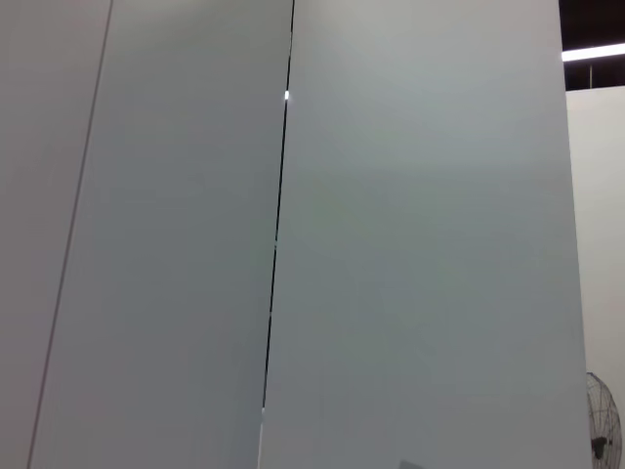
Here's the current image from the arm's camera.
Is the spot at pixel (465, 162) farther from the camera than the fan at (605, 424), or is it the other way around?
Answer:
The fan at (605, 424)
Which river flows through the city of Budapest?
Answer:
The Danube flows through Budapest.
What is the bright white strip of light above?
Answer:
The bright strip is above the white wall at the right, against a dark background.
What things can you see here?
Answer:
I can see tall pale grey panels with narrow gaps between them, a white wall, a bright strip of light and part of a fan.
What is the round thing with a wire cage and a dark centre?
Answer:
It is a fan, only partly in view.
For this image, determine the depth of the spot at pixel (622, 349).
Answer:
2415mm
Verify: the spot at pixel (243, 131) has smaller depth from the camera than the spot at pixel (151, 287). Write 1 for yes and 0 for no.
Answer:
0
